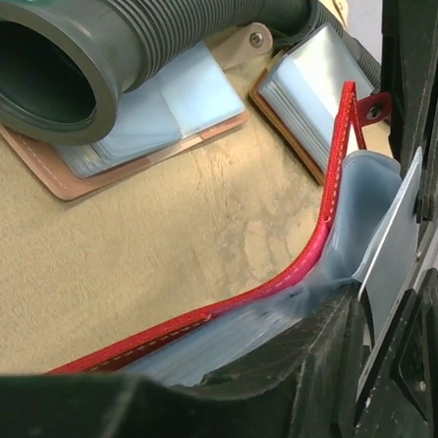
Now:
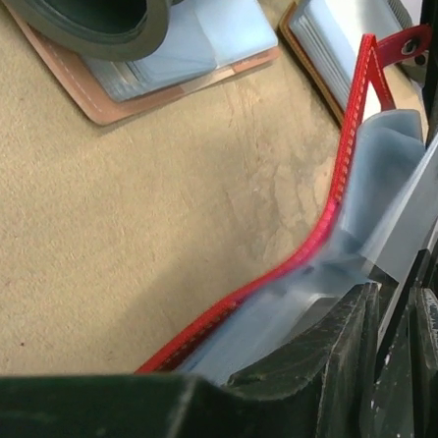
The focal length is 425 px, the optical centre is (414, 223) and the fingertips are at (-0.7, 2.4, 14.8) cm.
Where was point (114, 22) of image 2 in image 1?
[74, 112]
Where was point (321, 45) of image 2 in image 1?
[291, 106]
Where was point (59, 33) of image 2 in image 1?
[25, 127]
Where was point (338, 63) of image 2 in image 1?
[308, 120]
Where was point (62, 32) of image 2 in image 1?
[28, 126]
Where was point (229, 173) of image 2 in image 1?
[196, 232]
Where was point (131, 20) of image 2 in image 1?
[86, 109]
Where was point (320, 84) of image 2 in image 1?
[292, 141]
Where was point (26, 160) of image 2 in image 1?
out of view
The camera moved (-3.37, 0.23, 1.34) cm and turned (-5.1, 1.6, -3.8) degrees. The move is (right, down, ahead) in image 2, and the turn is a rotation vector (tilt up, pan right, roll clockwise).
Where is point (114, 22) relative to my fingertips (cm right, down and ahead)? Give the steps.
Match in image 1: (74, 112)
Lens distortion: small
Corrected for the turn = (74, 112) rotated by (5.1, -1.6, 3.8) degrees = (53, 43)
Parallax in x = 53 - 114 = -61 px
Pixels from centre = 53 - 414 = -361 px
Depth = (focal length * move right - pixels from centre * move ahead) / parallax = (425 * (-3.37) - (-361) * 1.34) / (-61) = (-1432.25 - (-483.74)) / (-61) = -948.51 / (-61) = 15.5 cm
Right of the camera: about -11.1 cm
Down from the camera: about -7.5 cm
From the fingertips = (right, down, depth) - fingertips = (-11.1, -7.5, 15.5) - (-0.7, 2.4, 14.8) = (-10.4, -9.9, 0.7) cm
Would closing now pinch that exact spot? no
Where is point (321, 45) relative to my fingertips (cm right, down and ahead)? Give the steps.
Match in image 1: (291, 106)
Lens distortion: small
Corrected for the turn = (291, 106) rotated by (5.1, -1.6, 3.8) degrees = (284, 54)
Parallax in x = 284 - 321 = -37 px
Pixels from centre = 284 - 414 = -130 px
Depth = (focal length * move right - pixels from centre * move ahead) / parallax = (425 * (-3.37) - (-130) * 1.34) / (-37) = (-1432.25 - (-174.2)) / (-37) = -1258.05 / (-37) = 34.0 cm
Right of the camera = (x - centre x) * depth / focal length = (321 - 414) * 34.0 / 425 = -7.4 cm
Down from the camera = (y - centre y) * depth / focal length = (45 - 223) * 34.0 / 425 = -14.2 cm
From the fingertips = (right, down, depth) - fingertips = (-7.4, -14.2, 34.0) - (-0.7, 2.4, 14.8) = (-6.7, -16.6, 19.2) cm
Would closing now pinch that exact spot? no
